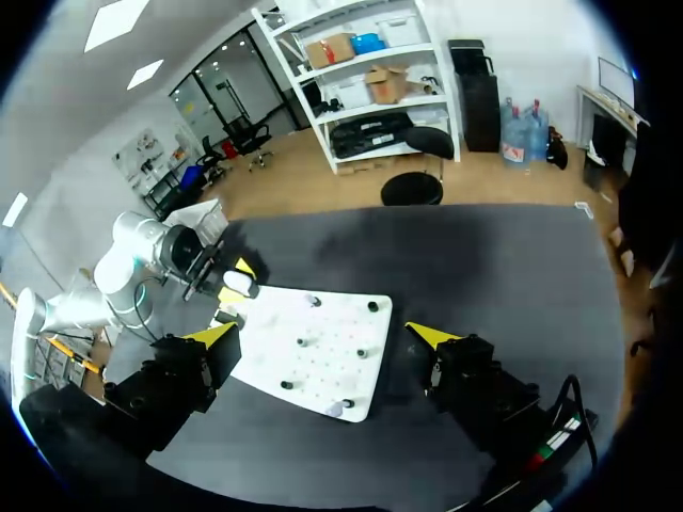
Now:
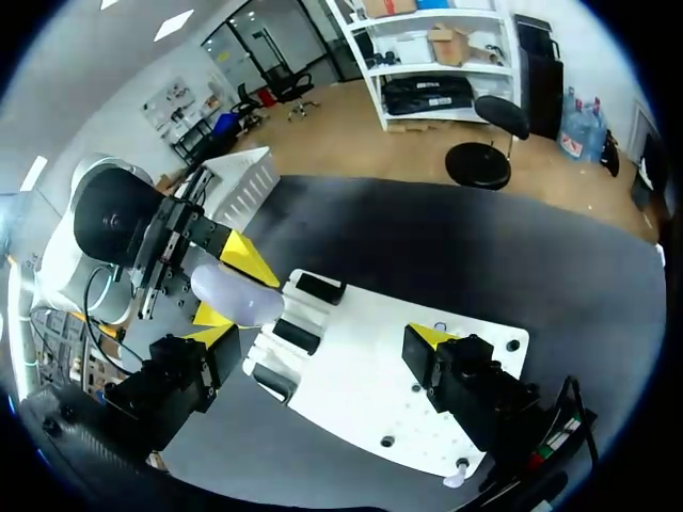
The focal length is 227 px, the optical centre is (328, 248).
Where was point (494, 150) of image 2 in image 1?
[427, 176]
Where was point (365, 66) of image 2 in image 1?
[313, 115]
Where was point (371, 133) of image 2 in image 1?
[323, 177]
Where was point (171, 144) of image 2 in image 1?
[141, 196]
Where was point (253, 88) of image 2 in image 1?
[216, 140]
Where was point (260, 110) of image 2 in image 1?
[224, 162]
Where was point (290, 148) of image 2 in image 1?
[251, 199]
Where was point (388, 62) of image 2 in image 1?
[333, 109]
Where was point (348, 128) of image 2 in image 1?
[302, 175]
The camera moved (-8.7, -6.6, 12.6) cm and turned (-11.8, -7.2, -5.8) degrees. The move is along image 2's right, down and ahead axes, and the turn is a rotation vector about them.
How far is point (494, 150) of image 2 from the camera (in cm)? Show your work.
Match in image 1: (427, 176)
Lens distortion: too large to triangulate
Depth by eye ≈ 76.6 cm
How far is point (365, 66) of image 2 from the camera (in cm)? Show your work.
Match in image 1: (313, 115)
Lens distortion: too large to triangulate
Depth by eye ≈ 129.2 cm
